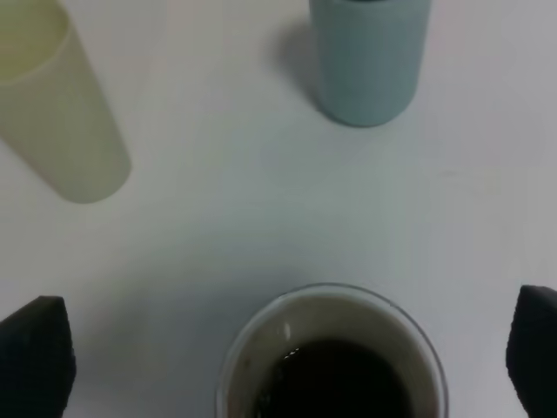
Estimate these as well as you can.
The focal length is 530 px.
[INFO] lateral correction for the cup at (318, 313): right
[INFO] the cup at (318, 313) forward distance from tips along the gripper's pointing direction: 64 mm
